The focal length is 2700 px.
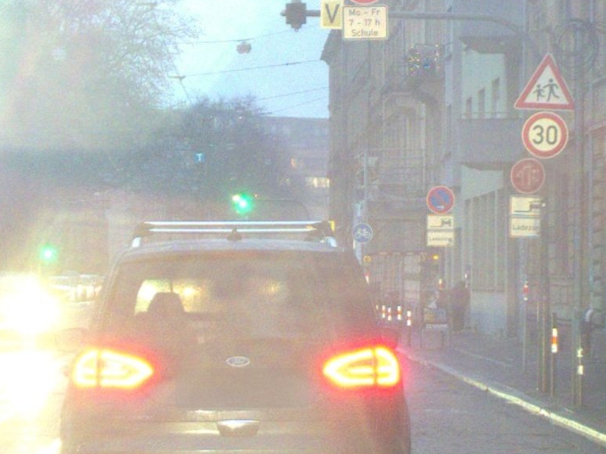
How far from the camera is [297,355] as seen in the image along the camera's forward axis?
13192mm

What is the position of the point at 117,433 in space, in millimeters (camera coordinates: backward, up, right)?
(-13140, -1001, -901)

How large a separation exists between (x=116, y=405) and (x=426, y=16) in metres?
22.5

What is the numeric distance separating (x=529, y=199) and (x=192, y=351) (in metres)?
30.0

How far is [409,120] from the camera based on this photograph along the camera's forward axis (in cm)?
3540

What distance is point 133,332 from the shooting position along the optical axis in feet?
43.4

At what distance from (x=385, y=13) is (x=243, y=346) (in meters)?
22.4

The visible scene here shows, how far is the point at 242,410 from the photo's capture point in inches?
517

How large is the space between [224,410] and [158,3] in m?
22.5

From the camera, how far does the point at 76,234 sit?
13.1 metres

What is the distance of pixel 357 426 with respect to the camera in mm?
13199

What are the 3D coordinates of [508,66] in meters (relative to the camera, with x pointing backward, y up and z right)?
(-35.28, 2.08, 2.68)

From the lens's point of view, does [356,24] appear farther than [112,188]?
Yes

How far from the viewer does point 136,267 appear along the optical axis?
1323cm

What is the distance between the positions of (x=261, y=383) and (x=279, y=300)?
0.41 m

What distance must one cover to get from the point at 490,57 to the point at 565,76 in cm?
100

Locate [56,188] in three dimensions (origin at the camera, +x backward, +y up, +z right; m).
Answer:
(-13.13, 0.18, -1.19)

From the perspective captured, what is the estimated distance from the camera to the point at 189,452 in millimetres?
13132

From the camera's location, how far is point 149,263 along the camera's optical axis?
1322 cm
